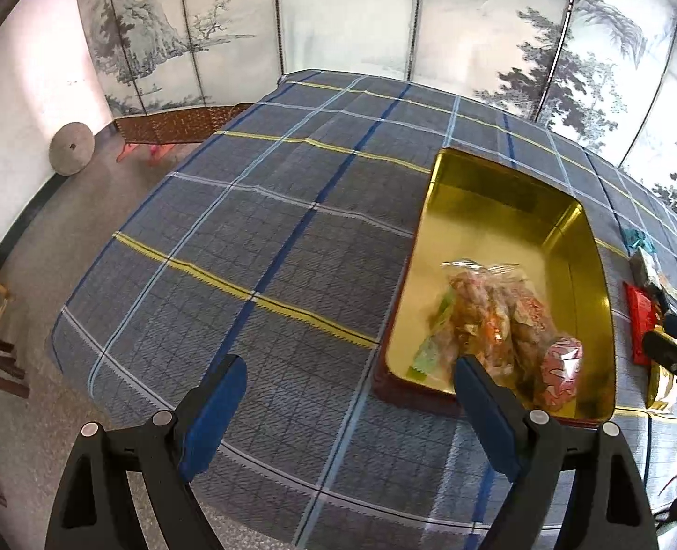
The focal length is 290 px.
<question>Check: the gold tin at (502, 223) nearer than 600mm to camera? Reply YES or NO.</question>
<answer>YES.</answer>
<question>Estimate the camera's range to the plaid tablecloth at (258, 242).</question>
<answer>24.9cm.</answer>
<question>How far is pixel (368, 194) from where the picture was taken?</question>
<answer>28.4cm.</answer>
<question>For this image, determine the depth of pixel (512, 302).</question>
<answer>18.9cm.</answer>
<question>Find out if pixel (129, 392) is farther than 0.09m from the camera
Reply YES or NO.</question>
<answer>YES.</answer>
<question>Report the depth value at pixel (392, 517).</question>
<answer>12.8cm.</answer>
